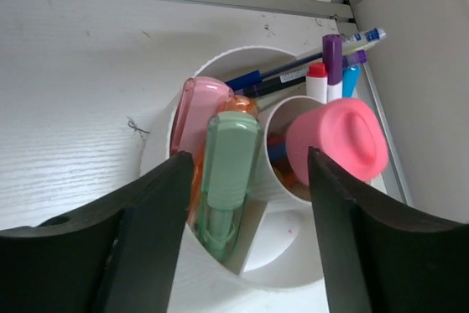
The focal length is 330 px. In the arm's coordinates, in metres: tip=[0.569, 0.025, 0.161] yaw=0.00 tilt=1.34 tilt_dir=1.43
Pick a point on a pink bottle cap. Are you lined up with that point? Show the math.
Pink bottle cap: at (340, 139)
Spot straight below the gripper: (243, 160)
Gap right in the image ≈ 0.035 m
Gap up in the image ≈ 0.007 m
Image right, in the arm's axes = (cos(yaw), sin(yaw)) = (cos(0.00), sin(0.00)) = (1.000, 0.000)
Image up, in the arm's axes = (-sin(yaw), cos(yaw)) = (0.000, 1.000)
Move = gap right × image right + gap up × image up = 0.035 × (1.000, 0.000) + 0.007 × (0.000, 1.000) = (0.035, 0.007) m
Target = tip + move = (0.569, 0.025) + (0.035, 0.007) = (0.604, 0.032) m
Length of the move = √(0.035² + 0.007²) = 0.036 m
Lined up (within 0.02 m)? 0.036 ≥ 0.02, so no
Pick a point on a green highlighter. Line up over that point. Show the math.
Green highlighter: at (228, 171)
Spot straight below the gripper: (243, 160)
Gap right in the image ≈ -0.004 m
Gap up in the image ≈ -0.005 m
Image right, in the arm's axes = (cos(yaw), sin(yaw)) = (cos(0.00), sin(0.00)) = (1.000, 0.000)
Image up, in the arm's axes = (-sin(yaw), cos(yaw)) = (0.000, 1.000)
Move = gap right × image right + gap up × image up = -0.004 × (1.000, 0.000) + (-0.005) × (0.000, 1.000) = (-0.004, -0.005) m
Target = tip + move = (0.569, 0.025) + (-0.004, -0.005) = (0.565, 0.020) m
Length of the move = √((-0.004)² + (-0.005)²) = 0.006 m
Lined up to begin with (within 0.02 m)? 0.006 < 0.02, so yes
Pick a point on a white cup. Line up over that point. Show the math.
White cup: at (236, 51)
Spot straight below the gripper: (243, 160)
Gap right in the image ≈ 0.006 m (measured in the arm's xy plane; from this camera angle, the point appears left of the landing spot)
Gap up in the image ≈ 0.076 m
Image right, in the arm's axes = (cos(yaw), sin(yaw)) = (cos(0.00), sin(0.00)) = (1.000, 0.000)
Image up, in the arm's axes = (-sin(yaw), cos(yaw)) = (0.000, 1.000)
Move = gap right × image right + gap up × image up = 0.006 × (1.000, 0.000) + 0.076 × (0.000, 1.000) = (0.006, 0.076) m
Target = tip + move = (0.569, 0.025) + (0.006, 0.076) = (0.575, 0.101) m
Length of the move = √(0.006² + 0.076²) = 0.076 m
Lined up to begin with (within 0.02 m)? 0.076 ≥ 0.02, so no
